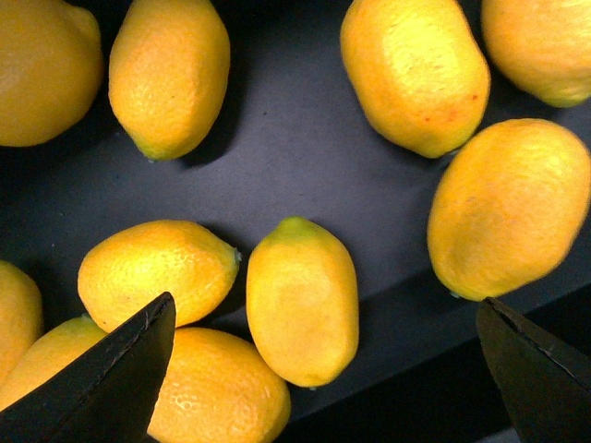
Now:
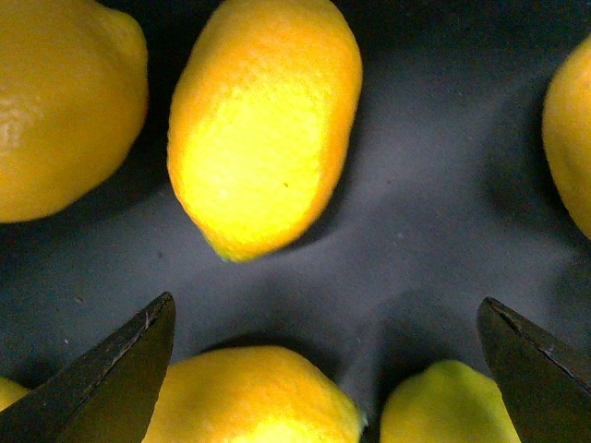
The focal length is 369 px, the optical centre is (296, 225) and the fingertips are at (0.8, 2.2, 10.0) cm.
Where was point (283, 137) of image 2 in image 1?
[168, 68]
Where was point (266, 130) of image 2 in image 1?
[158, 64]
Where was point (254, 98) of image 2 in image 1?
[150, 45]
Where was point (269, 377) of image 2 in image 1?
[174, 226]
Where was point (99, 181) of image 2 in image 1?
[72, 120]
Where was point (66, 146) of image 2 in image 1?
[47, 86]
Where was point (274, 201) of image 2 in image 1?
[167, 107]
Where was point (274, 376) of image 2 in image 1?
[178, 226]
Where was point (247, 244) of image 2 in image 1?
[156, 138]
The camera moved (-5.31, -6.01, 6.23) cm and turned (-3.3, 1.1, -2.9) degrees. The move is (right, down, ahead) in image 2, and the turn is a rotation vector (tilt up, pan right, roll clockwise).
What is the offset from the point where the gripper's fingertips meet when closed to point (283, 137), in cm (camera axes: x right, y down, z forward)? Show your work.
Match in image 1: (168, 68)
Lens distortion: small
With the camera's turn undone = (168, 68) rotated by (3.3, -1.1, 2.9) degrees = (165, 34)
Parallax in x = 165 - 283 = -118 px
Pixels from centre = 165 - 296 = -131 px
Depth = (focal length × move right - pixels from centre × move ahead) / parallax = (369 × (-5.31) - (-131) × 6.23) / (-118) = (-1959.39 - (-816.13)) / (-118) = -1143.26 / (-118) = 9.7 cm
Right of the camera = (x - centre x) × depth / focal length = (283 - 296) × 9.7 / 369 = -0.3 cm
Down from the camera = (y - centre y) × depth / focal length = (137 - 225) × 9.7 / 369 = -2.3 cm
From the fingertips = (right, down, depth) - fingertips = (-0.3, -2.3, 9.7) - (0.8, 2.2, 10.0) = (-1.1, -4.5, -0.3) cm
Between the fingers? no
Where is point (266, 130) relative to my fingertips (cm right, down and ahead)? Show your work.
Match in image 1: (158, 64)
Lens distortion: small
With the camera's turn undone = (158, 64) rotated by (3.3, -1.1, 2.9) degrees = (155, 29)
Parallax in x = 155 - 266 = -111 px
Pixels from centre = 155 - 296 = -141 px
Depth = (focal length × move right - pixels from centre × move ahead) / parallax = (369 × (-5.31) - (-141) × 6.23) / (-111) = (-1959.39 - (-878.43)) / (-111) = -1080.96 / (-111) = 9.7 cm
Right of the camera = (x - centre x) × depth / focal length = (266 - 296) × 9.7 / 369 = -0.8 cm
Down from the camera = (y - centre y) × depth / focal length = (130 - 225) × 9.7 / 369 = -2.5 cm
From the fingertips = (right, down, depth) - fingertips = (-0.8, -2.5, 9.7) - (0.8, 2.2, 10.0) = (-1.6, -4.7, -0.3) cm
Between the fingers? no
